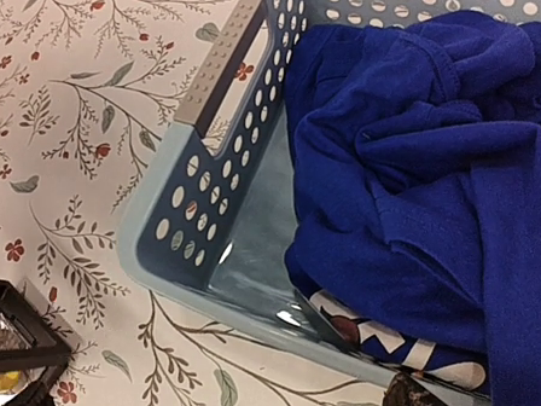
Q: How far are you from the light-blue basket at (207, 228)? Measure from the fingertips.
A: 0.114 meters
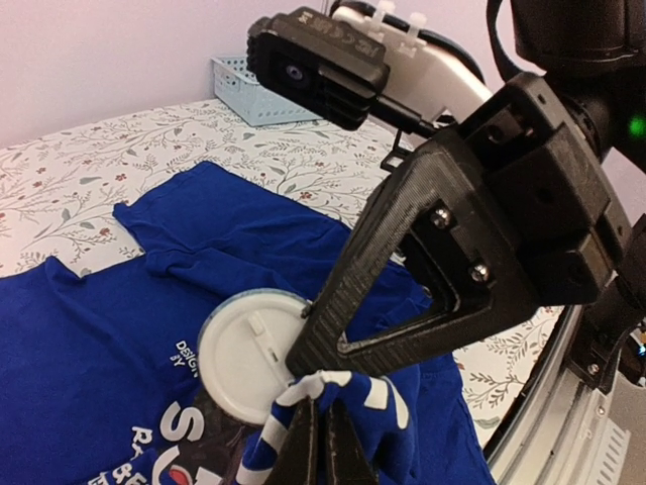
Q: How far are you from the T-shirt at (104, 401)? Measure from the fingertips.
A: 0.184 meters
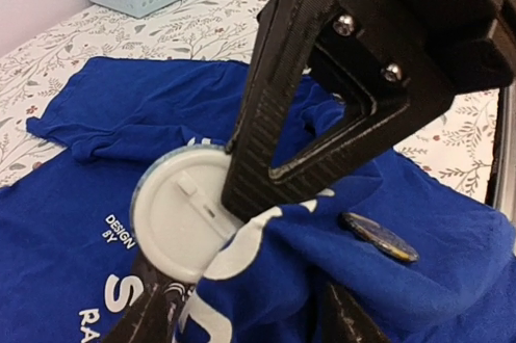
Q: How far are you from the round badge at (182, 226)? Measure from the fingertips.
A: 0.029 meters
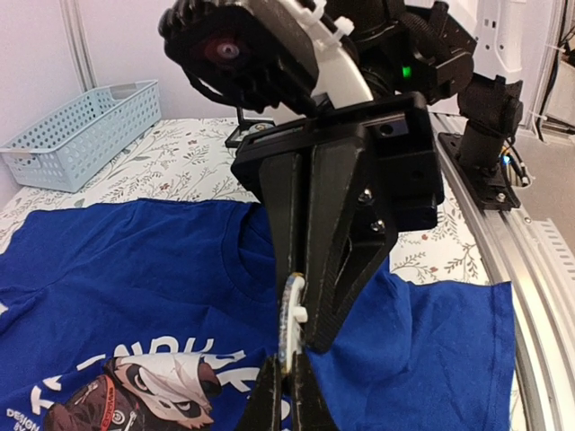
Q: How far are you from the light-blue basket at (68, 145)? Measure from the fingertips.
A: 0.426 meters
